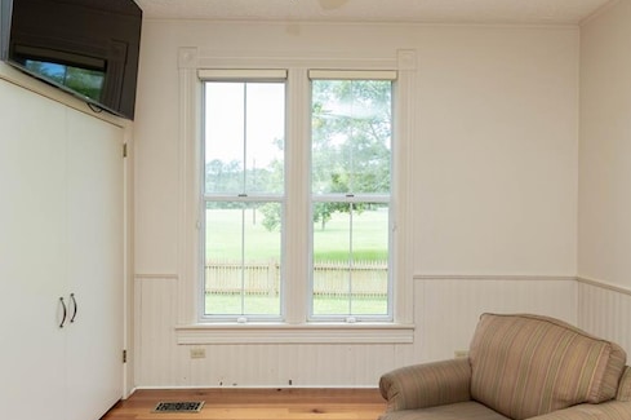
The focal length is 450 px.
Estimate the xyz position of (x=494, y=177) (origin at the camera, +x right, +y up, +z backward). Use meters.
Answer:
(1.37, 0.25, -3.40)

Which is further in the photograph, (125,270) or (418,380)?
(125,270)

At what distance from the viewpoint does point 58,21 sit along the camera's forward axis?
211 cm

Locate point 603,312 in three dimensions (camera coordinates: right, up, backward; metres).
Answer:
(1.98, -0.70, -3.06)

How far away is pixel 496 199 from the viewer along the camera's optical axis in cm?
340

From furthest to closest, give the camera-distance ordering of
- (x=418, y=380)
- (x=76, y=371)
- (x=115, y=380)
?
(x=115, y=380) → (x=76, y=371) → (x=418, y=380)

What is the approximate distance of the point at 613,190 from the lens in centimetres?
295

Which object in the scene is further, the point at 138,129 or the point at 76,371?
the point at 138,129

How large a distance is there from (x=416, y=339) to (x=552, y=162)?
1.70m

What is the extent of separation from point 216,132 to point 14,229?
1675mm

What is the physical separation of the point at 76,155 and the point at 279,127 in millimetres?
1426

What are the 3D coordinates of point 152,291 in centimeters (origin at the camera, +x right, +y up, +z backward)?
(-122, -61, -343)

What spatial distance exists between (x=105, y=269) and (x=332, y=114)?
193cm

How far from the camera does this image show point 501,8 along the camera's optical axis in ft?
10.2

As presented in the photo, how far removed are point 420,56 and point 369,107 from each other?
21.1 inches

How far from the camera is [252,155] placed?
350cm

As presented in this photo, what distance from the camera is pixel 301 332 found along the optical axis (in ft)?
11.2

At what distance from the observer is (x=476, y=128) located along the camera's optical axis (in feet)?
11.2

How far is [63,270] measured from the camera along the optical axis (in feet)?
8.22

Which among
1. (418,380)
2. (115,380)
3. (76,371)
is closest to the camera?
(418,380)

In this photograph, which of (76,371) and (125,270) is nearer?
(76,371)

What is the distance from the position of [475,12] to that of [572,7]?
2.11ft

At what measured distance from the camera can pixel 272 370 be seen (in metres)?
3.42
